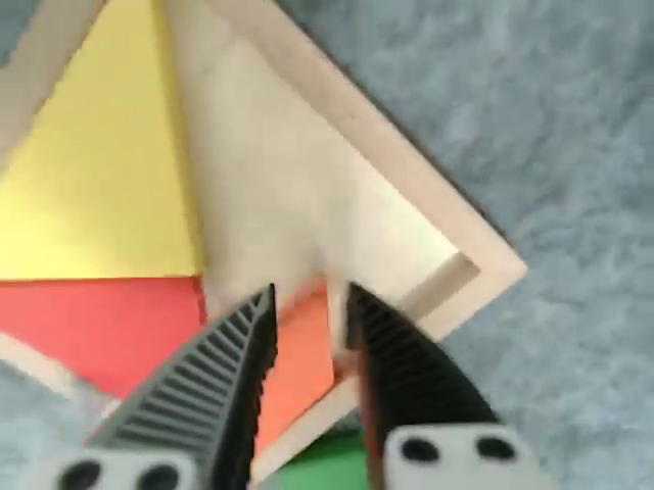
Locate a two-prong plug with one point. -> This photo doesn't show any two-prong plug.
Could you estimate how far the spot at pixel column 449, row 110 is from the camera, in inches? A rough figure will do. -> 4 in.
